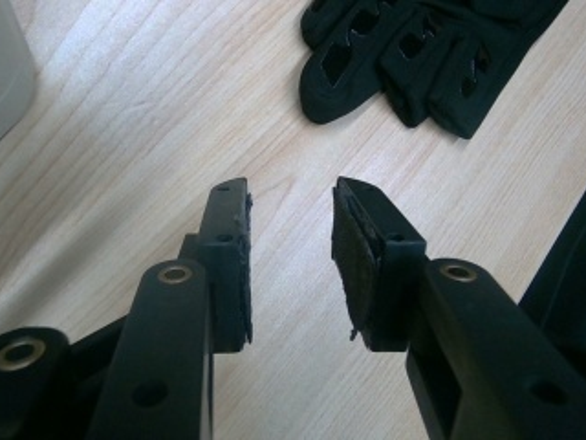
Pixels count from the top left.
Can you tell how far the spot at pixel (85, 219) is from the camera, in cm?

That's 14.1 centimeters.

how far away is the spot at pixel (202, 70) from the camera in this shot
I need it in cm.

Close to 16.3 centimeters.

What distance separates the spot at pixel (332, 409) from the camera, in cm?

16.5 centimeters from the camera.

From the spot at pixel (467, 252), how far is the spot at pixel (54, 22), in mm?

I get 204 millimeters.

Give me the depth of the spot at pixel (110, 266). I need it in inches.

Maybe 5.6 inches.

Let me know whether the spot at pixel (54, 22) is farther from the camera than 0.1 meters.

Yes.

